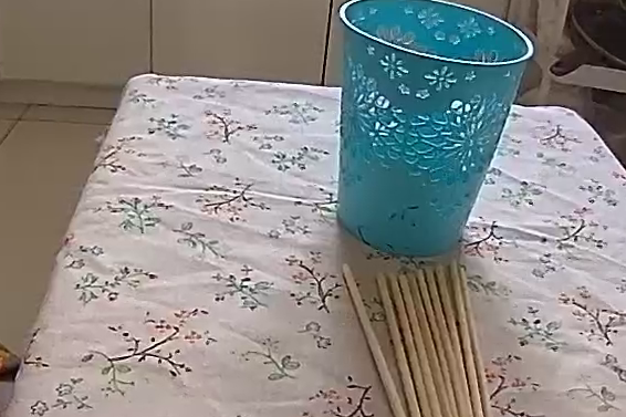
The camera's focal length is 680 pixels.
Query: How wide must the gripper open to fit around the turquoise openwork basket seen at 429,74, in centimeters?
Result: 11.2
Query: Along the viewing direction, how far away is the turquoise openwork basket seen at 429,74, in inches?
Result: 15.5
